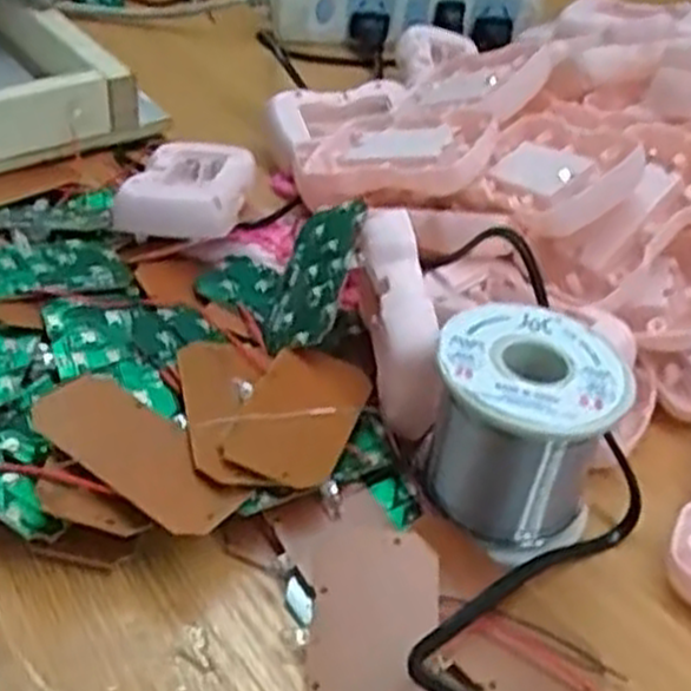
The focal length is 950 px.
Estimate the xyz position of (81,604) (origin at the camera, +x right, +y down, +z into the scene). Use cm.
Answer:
(-8.1, 8.0, 29.2)

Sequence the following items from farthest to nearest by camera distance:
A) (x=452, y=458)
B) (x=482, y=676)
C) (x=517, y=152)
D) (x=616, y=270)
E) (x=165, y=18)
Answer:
(x=165, y=18) > (x=517, y=152) > (x=616, y=270) > (x=452, y=458) > (x=482, y=676)

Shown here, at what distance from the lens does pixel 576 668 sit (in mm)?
288

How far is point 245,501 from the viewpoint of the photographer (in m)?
0.307

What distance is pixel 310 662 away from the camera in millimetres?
279

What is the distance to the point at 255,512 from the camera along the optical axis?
0.310 m

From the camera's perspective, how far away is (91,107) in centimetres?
49.8

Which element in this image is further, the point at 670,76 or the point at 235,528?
the point at 670,76

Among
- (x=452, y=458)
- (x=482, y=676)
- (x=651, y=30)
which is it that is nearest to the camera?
(x=482, y=676)

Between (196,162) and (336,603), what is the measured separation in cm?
25.0

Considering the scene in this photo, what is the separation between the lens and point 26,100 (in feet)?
1.560

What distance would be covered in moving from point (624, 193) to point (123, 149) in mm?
283

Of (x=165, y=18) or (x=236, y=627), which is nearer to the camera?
(x=236, y=627)

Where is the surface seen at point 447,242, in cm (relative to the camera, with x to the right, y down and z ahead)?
(4.3, -4.4, 39.9)

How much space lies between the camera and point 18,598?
0.290 metres

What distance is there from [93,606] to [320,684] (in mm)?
74

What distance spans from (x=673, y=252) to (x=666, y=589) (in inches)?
5.67

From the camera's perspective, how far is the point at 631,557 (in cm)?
32.7

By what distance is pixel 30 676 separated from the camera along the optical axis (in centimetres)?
26.9

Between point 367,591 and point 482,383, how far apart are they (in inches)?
2.87

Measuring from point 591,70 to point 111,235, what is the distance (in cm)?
24.8

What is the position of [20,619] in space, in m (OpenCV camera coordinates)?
(-0.097, 0.082, 0.283)

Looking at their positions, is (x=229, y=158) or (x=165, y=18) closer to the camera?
(x=229, y=158)
